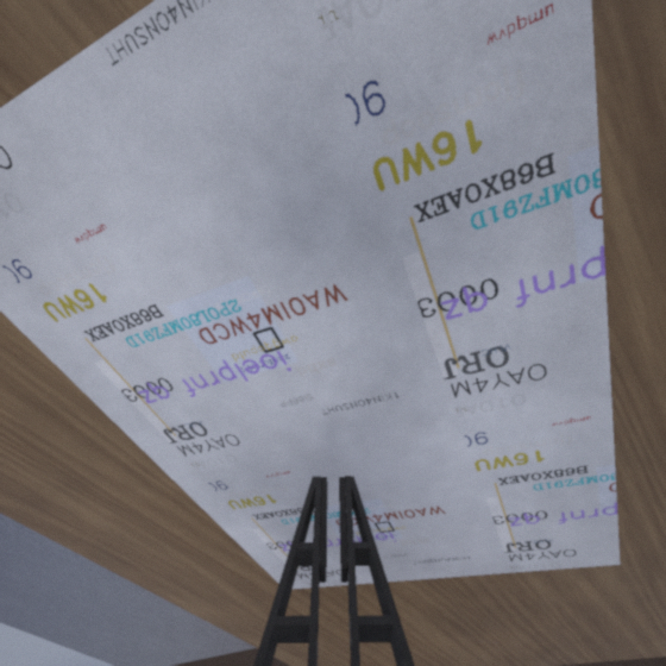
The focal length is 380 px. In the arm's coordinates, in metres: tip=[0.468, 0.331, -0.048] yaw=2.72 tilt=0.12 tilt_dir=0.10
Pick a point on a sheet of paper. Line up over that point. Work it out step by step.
Sheet of paper: at (334, 269)
Spot straight below the gripper: (344, 388)
Offset right in the image ~ -0.004 m
Offset up in the image ~ 0.053 m
Image right, in the arm's axes = (cos(yaw), sin(yaw)) = (cos(2.72), sin(2.72)) = (-0.912, 0.409)
Image up, in the arm's axes = (-sin(yaw), cos(yaw)) = (-0.409, -0.912)
Move = offset right * image right + offset up * image up = -0.004 * (-0.912, 0.409) + 0.053 * (-0.409, -0.912) = (-0.018, -0.050) m
Goal = tip + move = (0.468, 0.331) + (-0.018, -0.050) = (0.450, 0.281) m
Length of the move = sqrt((-0.018)**2 + (-0.050)**2) = 0.053 m
Lined up before the move (within 0.02 m)? 0.053 >= 0.02, so no
